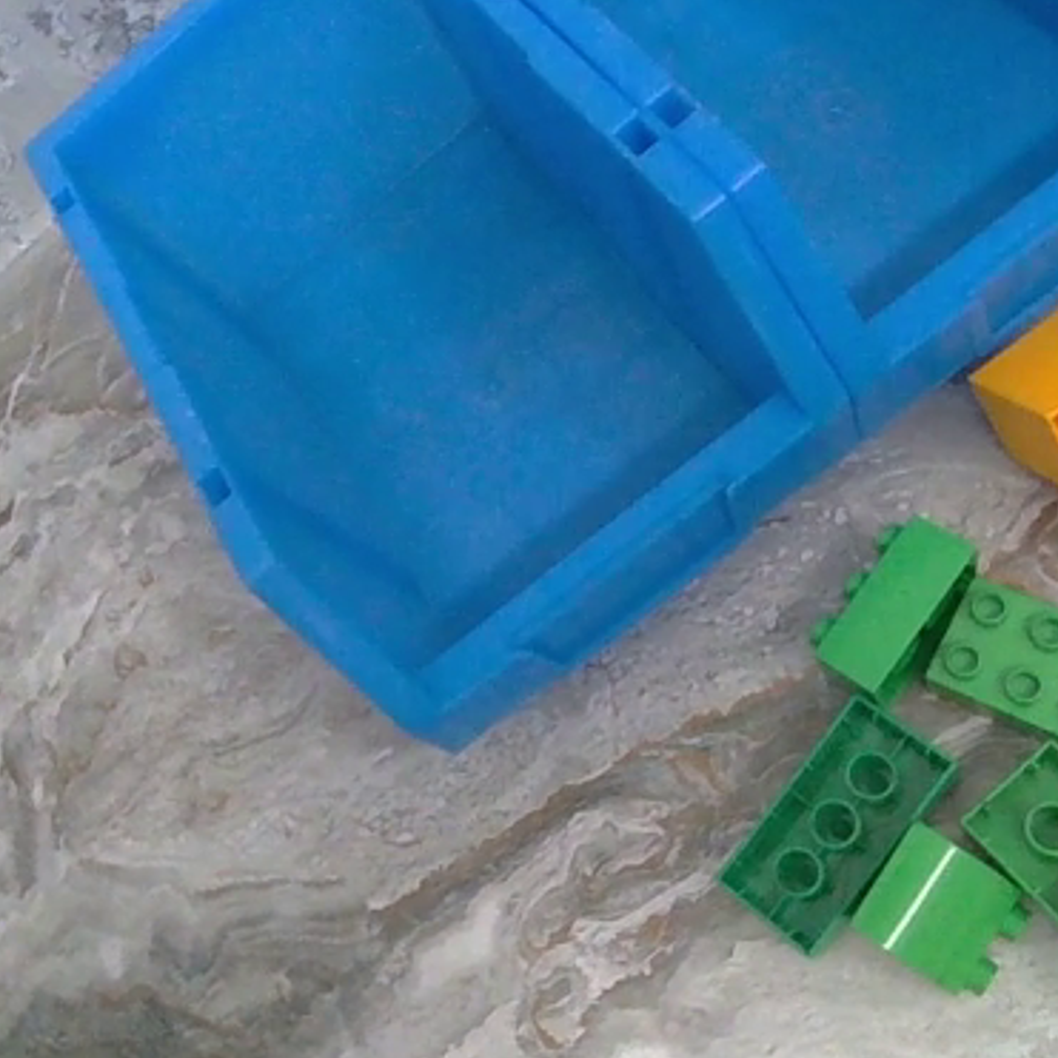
[request] Making a two-panel strip of the small green brick at 1050,828 and the long green brick at 879,640 arranged as they are in the photo, which panel goes on the left, the long green brick at 879,640 or the small green brick at 1050,828?
[reply] The long green brick
[request] To reach the long green brick at 879,640 from the image centre, should the gripper move towards or away from the image's right edge?
[reply] Towards
[request] From a fixed spot the same distance from both, which of the long green brick at 879,640 or the blue tray at 480,369 would need less zoom to fill the frame?
[reply] The blue tray
[request] If a scanner read this picture from top to bottom, which of the small green brick at 1050,828 or the long green brick at 879,640 would get scanned first?
[reply] The long green brick
